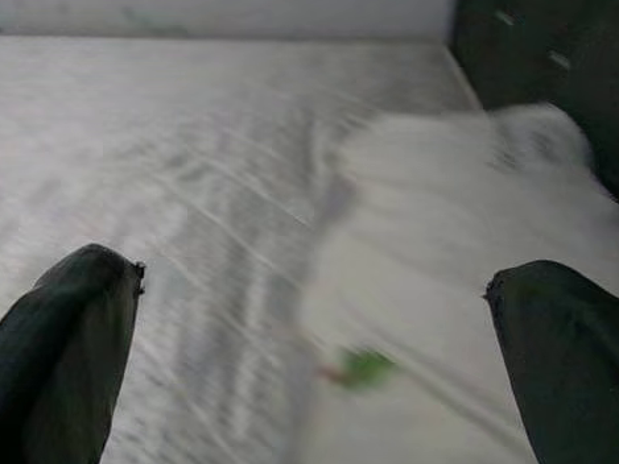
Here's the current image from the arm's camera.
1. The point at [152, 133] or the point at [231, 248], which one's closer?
the point at [231, 248]
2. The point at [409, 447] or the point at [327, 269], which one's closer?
the point at [409, 447]
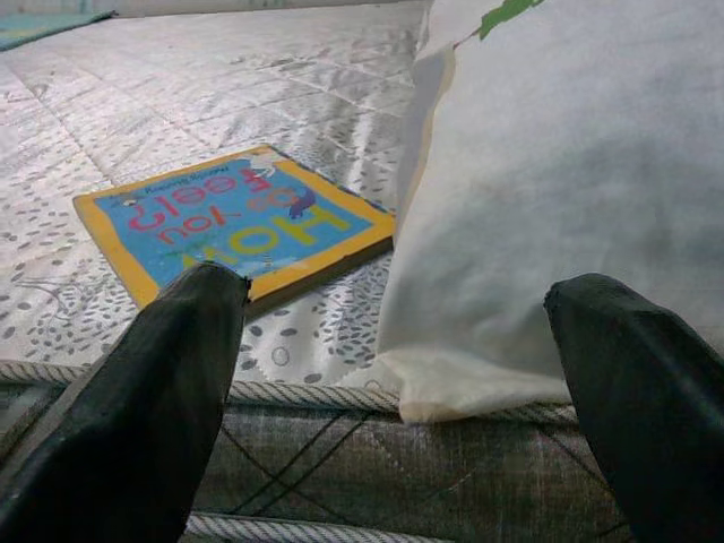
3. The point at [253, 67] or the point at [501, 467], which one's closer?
the point at [501, 467]
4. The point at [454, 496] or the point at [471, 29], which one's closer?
the point at [454, 496]
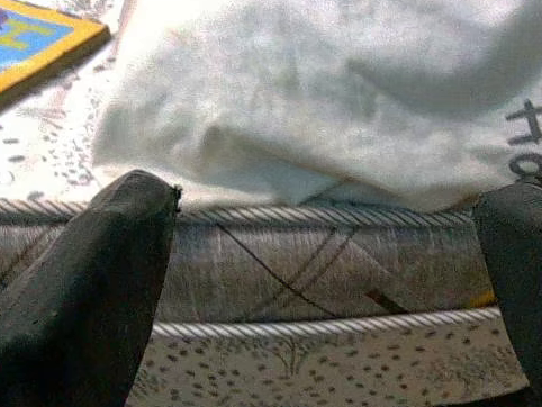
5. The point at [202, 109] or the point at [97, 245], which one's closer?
the point at [97, 245]
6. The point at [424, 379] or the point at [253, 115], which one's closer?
the point at [253, 115]
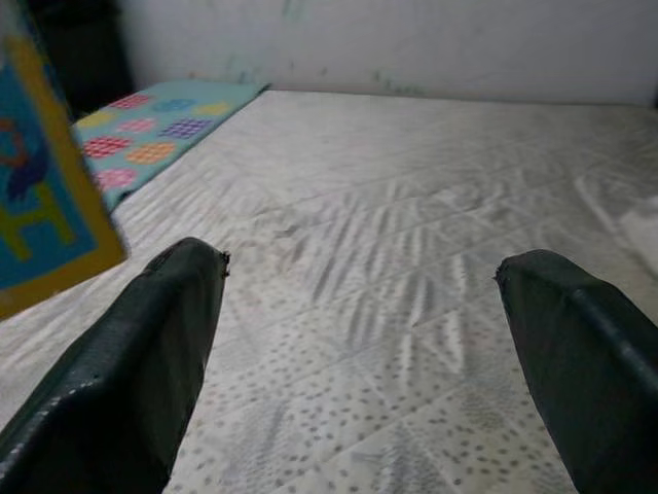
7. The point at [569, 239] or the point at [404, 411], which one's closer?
the point at [404, 411]
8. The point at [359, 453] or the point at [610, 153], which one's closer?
the point at [359, 453]
